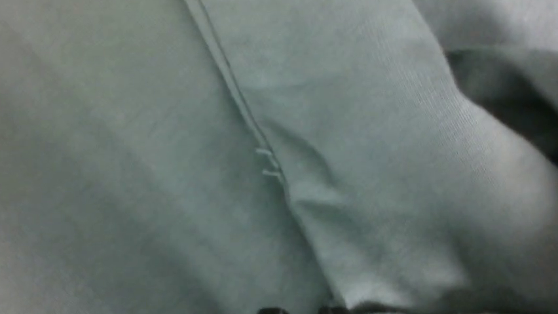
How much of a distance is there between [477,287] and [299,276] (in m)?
0.041

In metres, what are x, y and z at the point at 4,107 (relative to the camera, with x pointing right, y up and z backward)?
(-0.065, 0.012, -0.143)

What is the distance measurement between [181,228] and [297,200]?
0.029 meters

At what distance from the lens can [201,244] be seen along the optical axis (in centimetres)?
14.1

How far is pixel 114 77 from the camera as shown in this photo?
148 mm

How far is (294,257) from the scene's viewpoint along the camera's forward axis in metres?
0.143

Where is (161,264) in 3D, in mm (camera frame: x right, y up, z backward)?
(-28, -26, -140)

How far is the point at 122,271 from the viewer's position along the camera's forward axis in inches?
5.46

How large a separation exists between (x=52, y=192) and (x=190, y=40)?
0.165 ft

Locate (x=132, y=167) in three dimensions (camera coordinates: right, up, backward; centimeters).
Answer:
(-3.5, -0.3, -14.3)

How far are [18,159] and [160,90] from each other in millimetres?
37

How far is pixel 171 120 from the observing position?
0.480 ft

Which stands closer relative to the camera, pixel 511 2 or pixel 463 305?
pixel 463 305

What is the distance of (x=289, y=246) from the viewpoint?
0.144m

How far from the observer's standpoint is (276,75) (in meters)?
0.142

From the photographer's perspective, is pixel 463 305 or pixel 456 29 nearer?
pixel 463 305

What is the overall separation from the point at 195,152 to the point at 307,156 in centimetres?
2.7

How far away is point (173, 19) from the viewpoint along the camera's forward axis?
0.502 feet

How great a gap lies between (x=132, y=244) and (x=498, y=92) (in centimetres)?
9.5

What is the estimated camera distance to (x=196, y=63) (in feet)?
0.494
